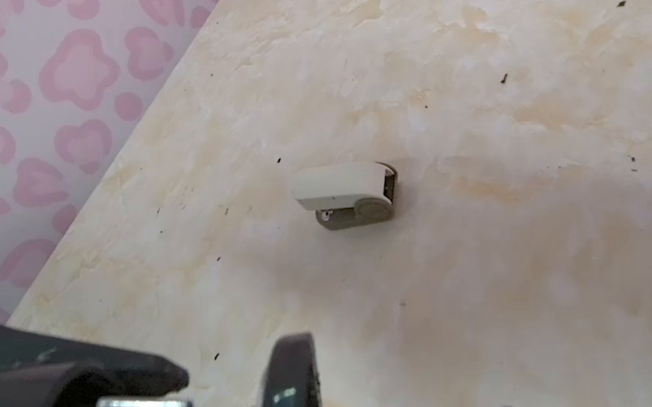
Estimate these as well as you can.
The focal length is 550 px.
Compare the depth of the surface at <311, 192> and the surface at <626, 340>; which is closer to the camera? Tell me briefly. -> The surface at <626, 340>, it seems.
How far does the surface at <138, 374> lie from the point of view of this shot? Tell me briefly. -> About 4.8 inches.
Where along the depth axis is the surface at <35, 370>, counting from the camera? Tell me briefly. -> Approximately 4.3 inches.
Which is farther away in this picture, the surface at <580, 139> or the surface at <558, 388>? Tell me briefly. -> the surface at <580, 139>
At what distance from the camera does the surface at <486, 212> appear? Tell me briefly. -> Around 12.2 inches.
